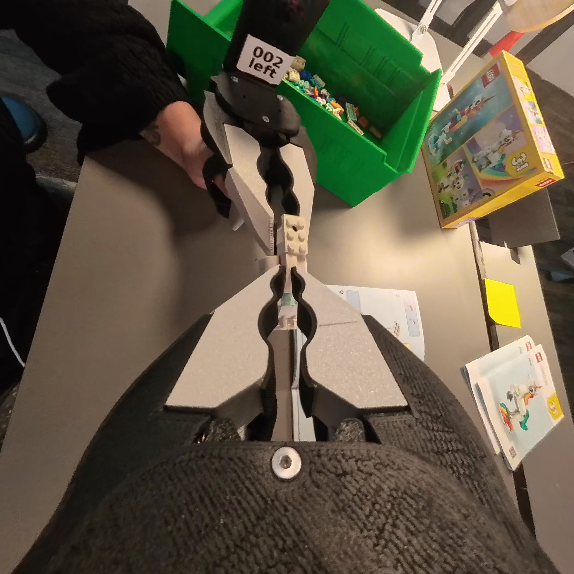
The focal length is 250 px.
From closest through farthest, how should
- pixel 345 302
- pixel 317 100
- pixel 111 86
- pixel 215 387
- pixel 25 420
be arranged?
pixel 215 387 → pixel 345 302 → pixel 25 420 → pixel 111 86 → pixel 317 100

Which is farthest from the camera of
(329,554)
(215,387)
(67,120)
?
(67,120)

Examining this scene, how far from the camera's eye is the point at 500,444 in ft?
1.148

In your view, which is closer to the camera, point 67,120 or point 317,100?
point 317,100

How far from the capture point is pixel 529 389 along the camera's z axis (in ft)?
1.296

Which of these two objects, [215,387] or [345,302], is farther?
[345,302]

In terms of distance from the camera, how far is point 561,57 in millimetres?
2473

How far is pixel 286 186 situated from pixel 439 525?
195 millimetres

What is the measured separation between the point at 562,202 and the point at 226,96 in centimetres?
334.1

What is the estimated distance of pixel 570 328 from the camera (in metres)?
1.844

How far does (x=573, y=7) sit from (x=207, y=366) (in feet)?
1.889

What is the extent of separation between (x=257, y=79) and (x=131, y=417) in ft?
0.844

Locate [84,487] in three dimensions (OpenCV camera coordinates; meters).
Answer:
(-0.041, 0.040, 0.050)

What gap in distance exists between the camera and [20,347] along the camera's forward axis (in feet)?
0.935

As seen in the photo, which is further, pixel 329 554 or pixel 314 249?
pixel 314 249

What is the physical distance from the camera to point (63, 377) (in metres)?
0.216

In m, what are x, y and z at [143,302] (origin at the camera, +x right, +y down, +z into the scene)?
(-0.143, 0.015, 0.251)

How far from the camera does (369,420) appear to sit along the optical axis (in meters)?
0.061

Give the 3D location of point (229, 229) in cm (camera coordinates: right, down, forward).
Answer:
(-6.8, -6.9, 30.0)

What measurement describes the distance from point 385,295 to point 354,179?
15.5cm

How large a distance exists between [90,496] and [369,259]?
0.358m

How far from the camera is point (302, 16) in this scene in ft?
0.544

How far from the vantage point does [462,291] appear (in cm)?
40.7
